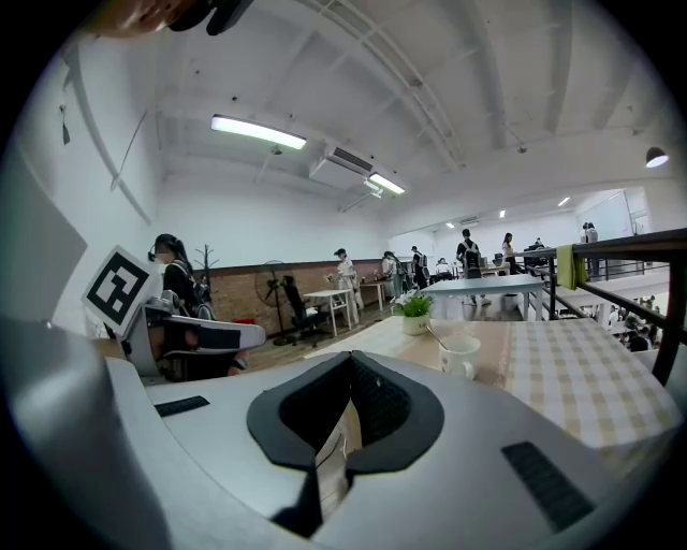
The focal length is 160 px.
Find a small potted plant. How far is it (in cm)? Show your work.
Location: (411, 304)
Opposite edges: (394, 309), (429, 315)
Span in the image = √((429 - 394)² + (315 - 309)²) = 36 px
Actual span ≈ 14.8 cm
Distance from the camera = focal length × actual span / span in the image = 160 × 14.8 / 36 = 65.8 cm
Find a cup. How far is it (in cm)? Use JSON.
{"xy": [454, 363], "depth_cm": 29.1}
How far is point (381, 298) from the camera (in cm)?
449.9
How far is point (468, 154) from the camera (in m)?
2.66
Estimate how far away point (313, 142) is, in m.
2.14
